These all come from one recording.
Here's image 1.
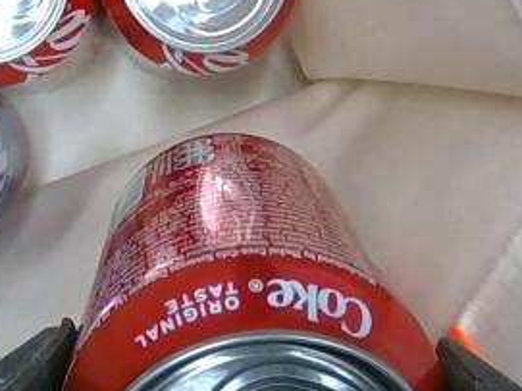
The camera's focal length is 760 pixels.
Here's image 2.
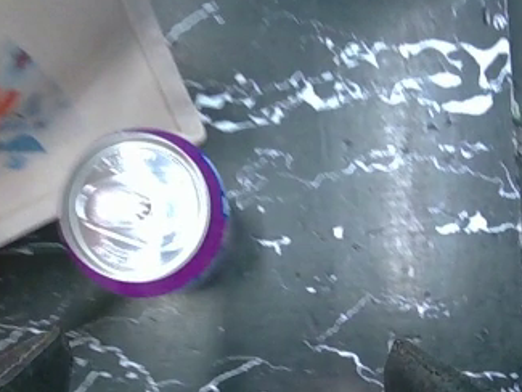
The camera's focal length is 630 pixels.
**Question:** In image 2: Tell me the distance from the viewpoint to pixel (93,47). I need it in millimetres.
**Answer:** 283 mm from the camera.

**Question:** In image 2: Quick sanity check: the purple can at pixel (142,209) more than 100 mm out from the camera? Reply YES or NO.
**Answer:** YES

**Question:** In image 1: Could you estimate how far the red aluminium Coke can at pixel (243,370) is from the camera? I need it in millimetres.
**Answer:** It's about 102 mm away.

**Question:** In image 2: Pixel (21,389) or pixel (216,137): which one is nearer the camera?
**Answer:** I'd say pixel (21,389).

